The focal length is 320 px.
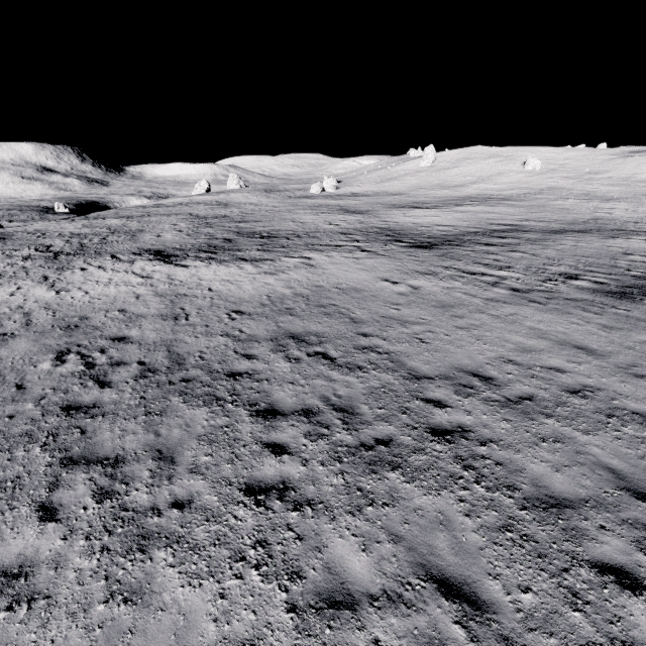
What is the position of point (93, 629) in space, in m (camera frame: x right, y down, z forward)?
(-3.02, 4.02, 4.24)

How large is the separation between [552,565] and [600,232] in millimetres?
33074

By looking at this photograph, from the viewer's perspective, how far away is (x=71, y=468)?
21.7 feet

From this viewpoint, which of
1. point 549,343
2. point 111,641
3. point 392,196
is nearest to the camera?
point 111,641

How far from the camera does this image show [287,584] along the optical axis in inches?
183

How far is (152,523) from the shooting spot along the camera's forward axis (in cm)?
552

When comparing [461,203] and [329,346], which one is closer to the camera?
[329,346]

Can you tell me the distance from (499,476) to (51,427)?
9.99m

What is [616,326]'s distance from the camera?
11.8 m

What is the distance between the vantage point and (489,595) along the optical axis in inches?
176

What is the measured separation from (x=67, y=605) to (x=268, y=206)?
186ft

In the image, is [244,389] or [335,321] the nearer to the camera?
[244,389]

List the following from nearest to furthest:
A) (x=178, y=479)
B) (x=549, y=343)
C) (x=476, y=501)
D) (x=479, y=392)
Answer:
(x=476, y=501)
(x=178, y=479)
(x=479, y=392)
(x=549, y=343)

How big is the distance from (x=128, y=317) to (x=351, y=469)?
11.9 metres

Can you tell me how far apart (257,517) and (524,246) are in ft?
85.0

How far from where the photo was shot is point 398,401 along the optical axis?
8273 mm

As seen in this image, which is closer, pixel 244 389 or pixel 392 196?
pixel 244 389

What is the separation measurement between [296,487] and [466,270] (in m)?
16.7

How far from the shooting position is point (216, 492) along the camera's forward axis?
238 inches

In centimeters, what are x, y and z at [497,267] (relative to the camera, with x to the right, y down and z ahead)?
(1025, -324, 1902)

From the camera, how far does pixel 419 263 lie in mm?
20297

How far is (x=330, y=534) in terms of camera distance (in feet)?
17.3

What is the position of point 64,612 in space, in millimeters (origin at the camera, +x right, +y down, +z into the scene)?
(-3541, 3955, 4418)
